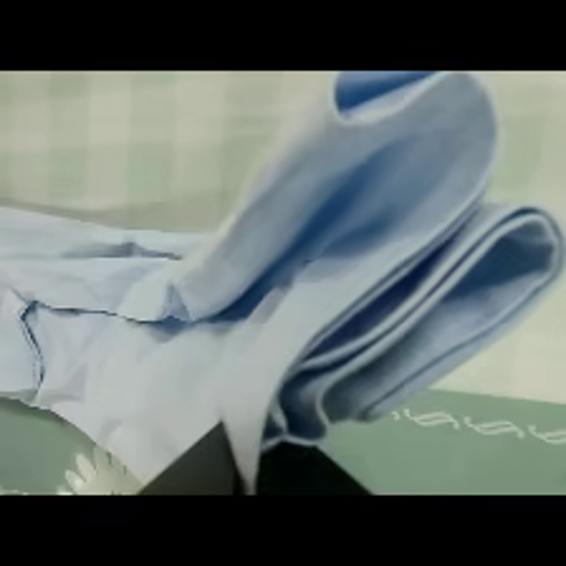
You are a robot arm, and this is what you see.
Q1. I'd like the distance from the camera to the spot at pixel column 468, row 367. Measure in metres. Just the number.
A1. 0.337

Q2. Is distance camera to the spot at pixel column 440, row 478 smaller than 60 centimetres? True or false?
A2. True

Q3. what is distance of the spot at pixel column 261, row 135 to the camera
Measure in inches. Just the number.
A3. 15.0

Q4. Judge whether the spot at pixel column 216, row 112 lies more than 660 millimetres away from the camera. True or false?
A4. False

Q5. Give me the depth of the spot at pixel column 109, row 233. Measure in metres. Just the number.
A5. 0.441

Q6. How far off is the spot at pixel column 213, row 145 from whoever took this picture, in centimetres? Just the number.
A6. 39.8

